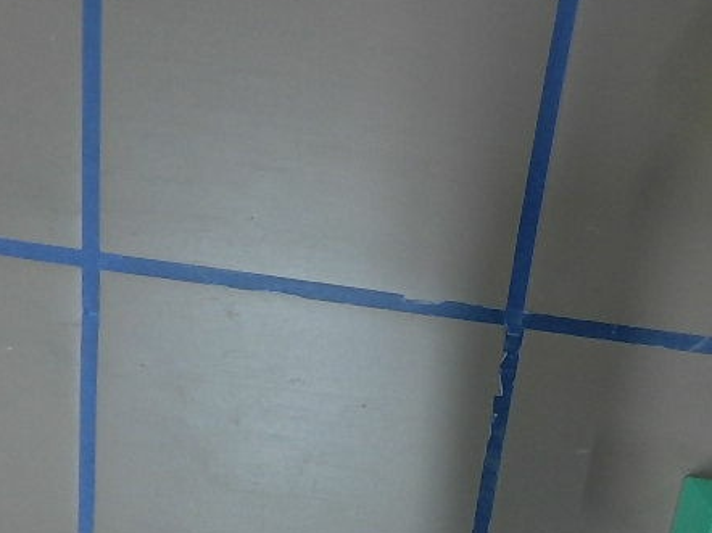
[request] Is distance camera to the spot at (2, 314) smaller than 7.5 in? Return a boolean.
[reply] False
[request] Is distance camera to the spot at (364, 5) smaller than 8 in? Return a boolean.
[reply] False
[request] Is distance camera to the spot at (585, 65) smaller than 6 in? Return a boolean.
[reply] False
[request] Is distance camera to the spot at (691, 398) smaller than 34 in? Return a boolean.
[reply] True
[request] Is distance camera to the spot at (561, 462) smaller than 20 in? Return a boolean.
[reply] True
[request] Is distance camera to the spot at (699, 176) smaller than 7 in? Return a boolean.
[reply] False
